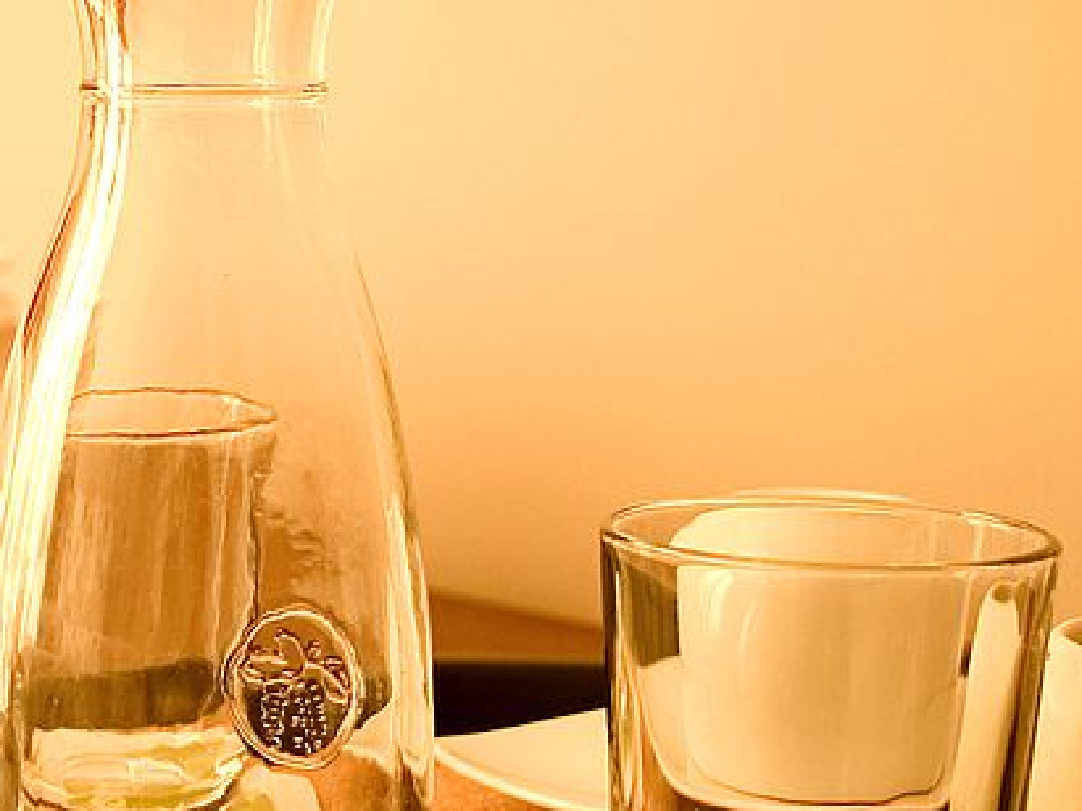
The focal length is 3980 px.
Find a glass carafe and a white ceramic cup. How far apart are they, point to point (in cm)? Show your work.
Glass carafe: at (193, 462), depth ~ 74.9 cm
White ceramic cup: at (820, 651), depth ~ 70.8 cm
Gap in the image plane ~ 11.6 cm
Depth gap = 74.9 - 70.8 = 4.1 cm
Total distance = sqrt(gap in the image plane**2 + depth gap**2) = sqrt(11.6**2 + 4.1**2) = 12.3 cm
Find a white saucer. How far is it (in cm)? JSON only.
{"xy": [541, 762], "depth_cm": 90.7}
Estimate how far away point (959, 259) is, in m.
1.026
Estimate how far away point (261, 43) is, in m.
0.746
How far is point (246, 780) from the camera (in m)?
0.756
